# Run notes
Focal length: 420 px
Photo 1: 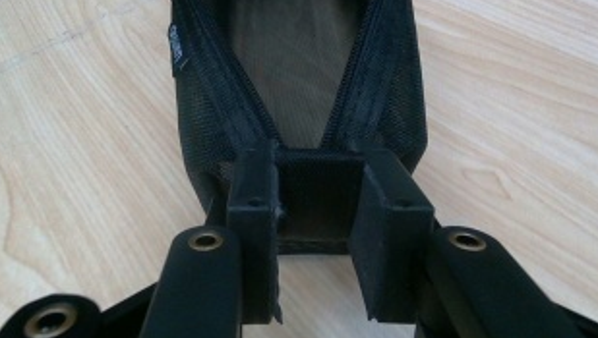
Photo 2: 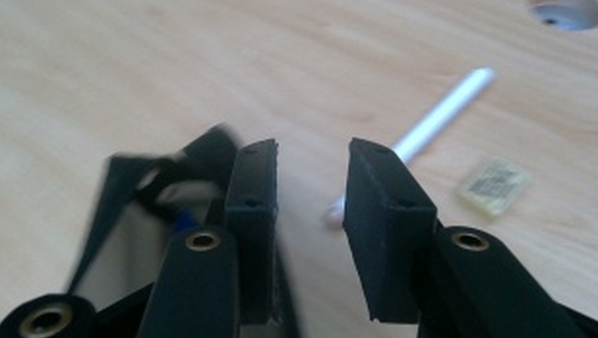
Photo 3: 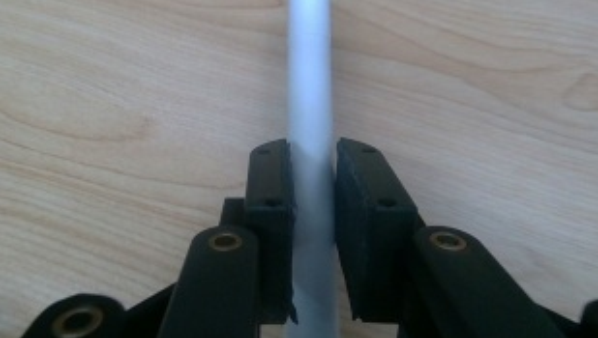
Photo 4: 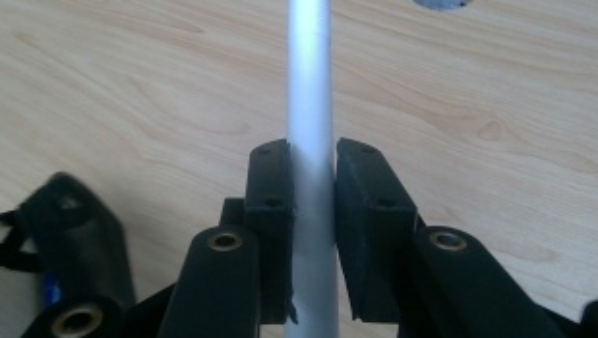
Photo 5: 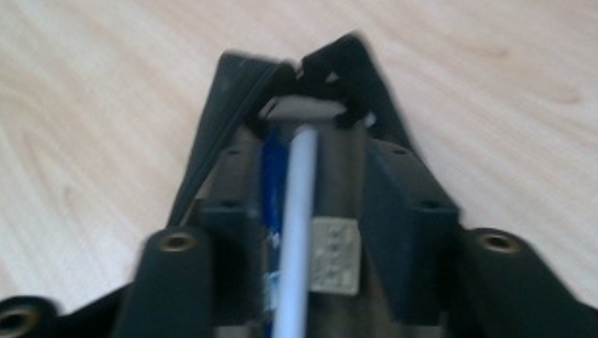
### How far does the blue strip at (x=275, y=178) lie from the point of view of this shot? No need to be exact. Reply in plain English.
It's 208 mm away.

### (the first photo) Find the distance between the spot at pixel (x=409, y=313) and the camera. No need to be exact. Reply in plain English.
84 mm or so.

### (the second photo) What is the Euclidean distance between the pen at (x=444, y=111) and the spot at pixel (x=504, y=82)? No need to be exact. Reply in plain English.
56 mm or so.

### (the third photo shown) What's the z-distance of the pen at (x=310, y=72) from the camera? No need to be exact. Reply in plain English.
Somewhere near 105 mm.

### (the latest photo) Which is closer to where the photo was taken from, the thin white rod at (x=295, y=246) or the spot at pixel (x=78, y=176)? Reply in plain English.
The thin white rod at (x=295, y=246) is closer.

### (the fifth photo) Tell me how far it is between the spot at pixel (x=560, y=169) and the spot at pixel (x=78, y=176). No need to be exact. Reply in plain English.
Estimated: 245 mm.

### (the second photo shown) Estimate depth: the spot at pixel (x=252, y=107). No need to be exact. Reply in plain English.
284 mm from the camera.

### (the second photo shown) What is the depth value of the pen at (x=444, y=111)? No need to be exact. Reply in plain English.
Looks like 262 mm.

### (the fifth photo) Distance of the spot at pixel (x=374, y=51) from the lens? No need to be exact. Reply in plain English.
It's roughly 243 mm from the lens.

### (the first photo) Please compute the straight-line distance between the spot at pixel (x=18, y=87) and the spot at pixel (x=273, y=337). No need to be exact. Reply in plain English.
Roughly 191 mm.

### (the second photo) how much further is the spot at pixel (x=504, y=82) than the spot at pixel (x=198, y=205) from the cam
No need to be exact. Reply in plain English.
I'd say 38 mm.

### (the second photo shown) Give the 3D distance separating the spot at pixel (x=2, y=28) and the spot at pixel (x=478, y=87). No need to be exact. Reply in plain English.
I'd say 388 mm.

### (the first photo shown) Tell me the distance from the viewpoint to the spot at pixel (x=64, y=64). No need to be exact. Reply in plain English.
228 mm or so.

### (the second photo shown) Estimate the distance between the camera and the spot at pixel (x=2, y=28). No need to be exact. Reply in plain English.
Maybe 347 mm.

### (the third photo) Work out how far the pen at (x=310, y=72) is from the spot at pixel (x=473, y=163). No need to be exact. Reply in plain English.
approx 62 mm

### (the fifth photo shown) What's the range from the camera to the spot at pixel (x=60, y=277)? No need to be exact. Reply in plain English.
Around 200 mm.

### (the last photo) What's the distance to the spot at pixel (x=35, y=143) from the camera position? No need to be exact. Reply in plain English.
About 232 mm.

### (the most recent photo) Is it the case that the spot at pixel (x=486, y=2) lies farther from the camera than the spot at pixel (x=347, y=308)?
yes

